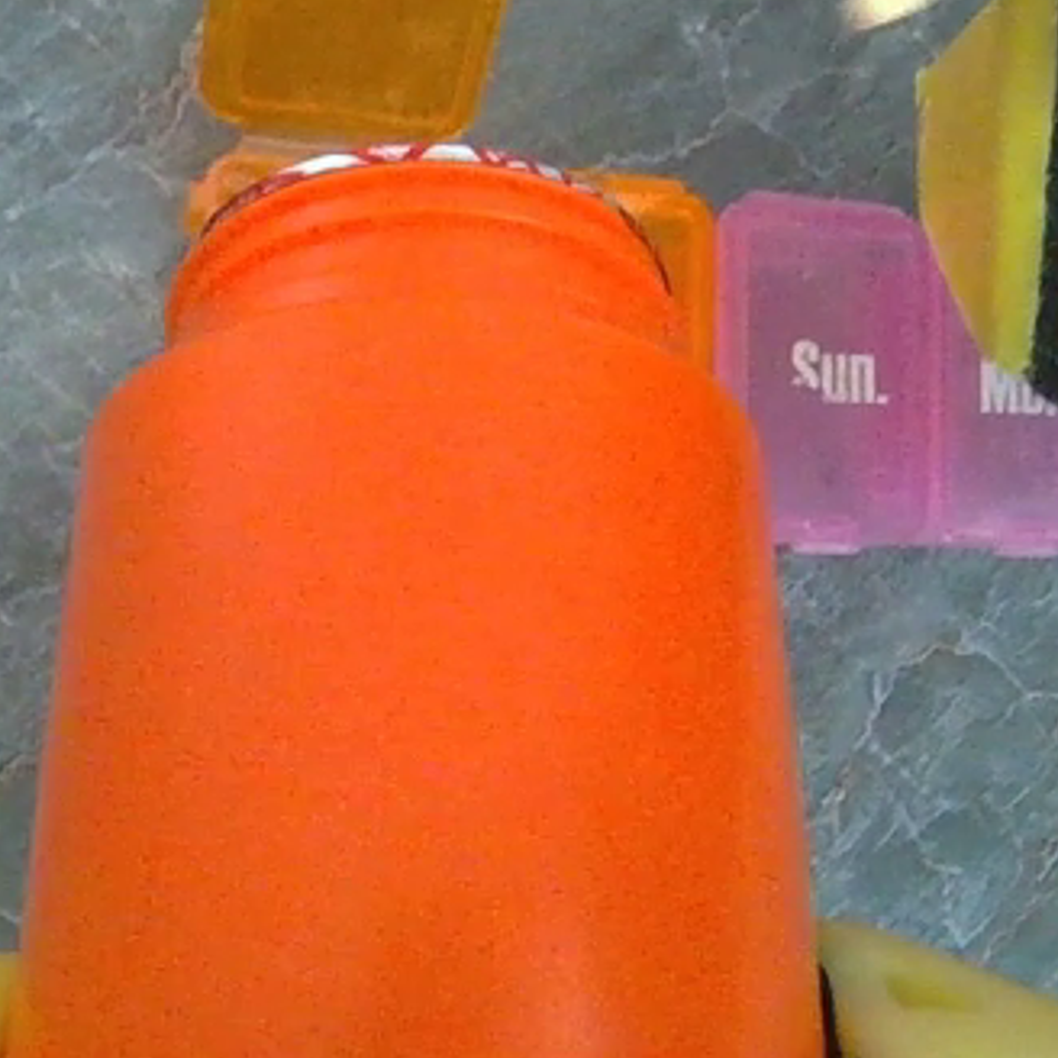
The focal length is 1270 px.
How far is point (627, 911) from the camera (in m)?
0.065
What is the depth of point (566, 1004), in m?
0.062
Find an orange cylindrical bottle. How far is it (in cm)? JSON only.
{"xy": [417, 995], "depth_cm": 6.1}
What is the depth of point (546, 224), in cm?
8.8
